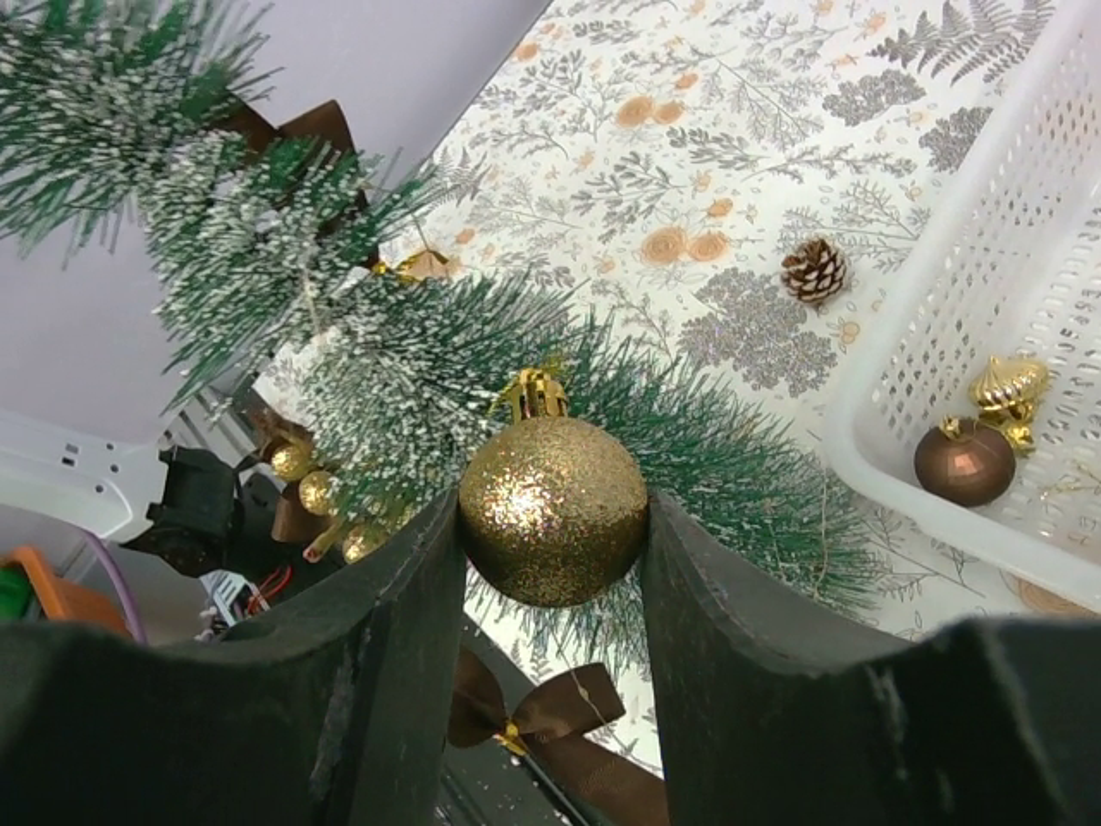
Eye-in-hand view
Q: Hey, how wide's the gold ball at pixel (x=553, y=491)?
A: approx. 3.5 cm
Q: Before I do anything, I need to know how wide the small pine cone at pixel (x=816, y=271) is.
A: approx. 4.2 cm
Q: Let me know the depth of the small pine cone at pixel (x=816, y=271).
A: approx. 45.2 cm
